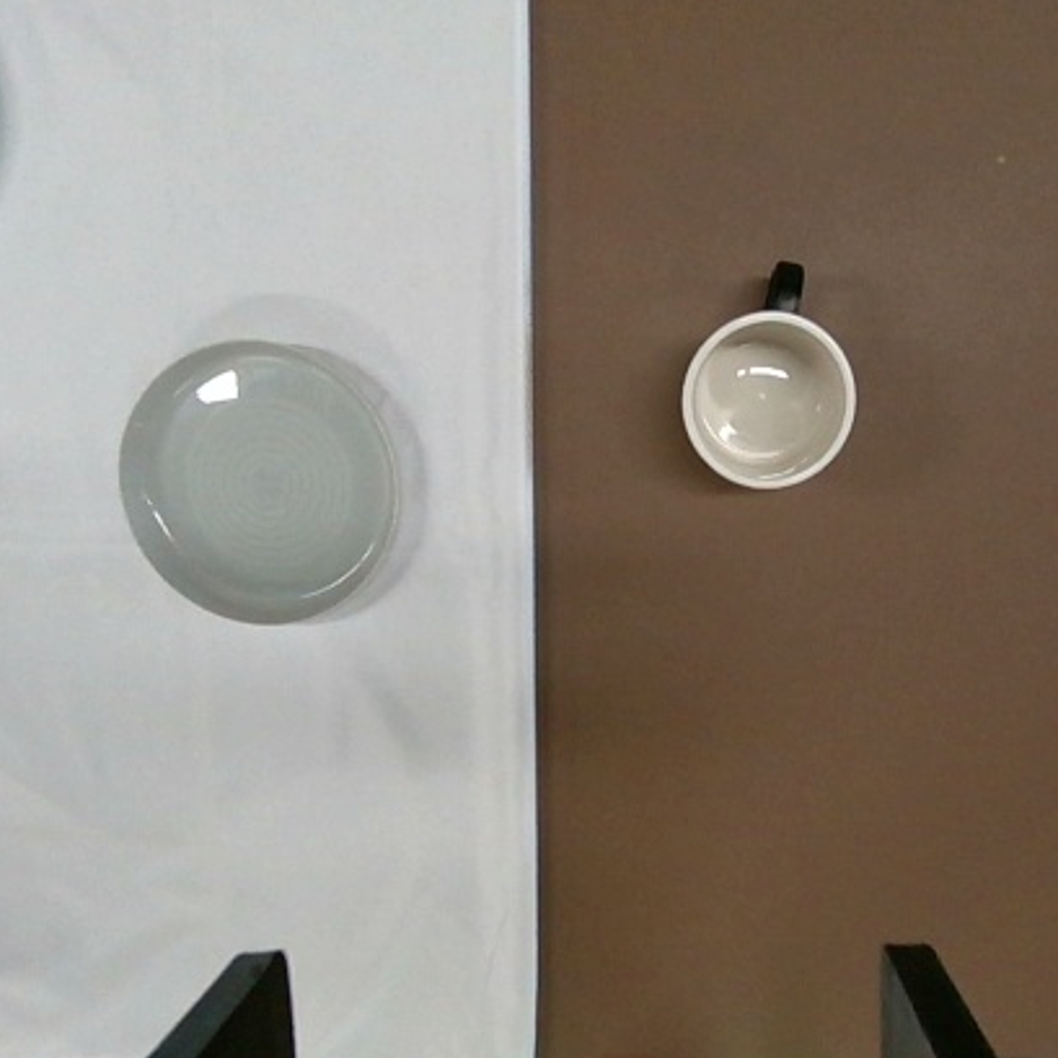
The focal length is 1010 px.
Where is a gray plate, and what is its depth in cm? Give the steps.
Pixel: (259, 482)
Opposite edges: (261, 342), (261, 624)
Apparent size = 624 - 342 = 282 px
Actual size ≈ 18.4 cm
Depth = focal length · actual size / apparent size = 1010 · 18.4 / 282 = 65.9 cm
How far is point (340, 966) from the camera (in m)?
0.729
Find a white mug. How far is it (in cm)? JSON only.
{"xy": [766, 399], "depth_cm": 62.8}
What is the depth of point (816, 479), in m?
0.640
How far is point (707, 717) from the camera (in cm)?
67.6
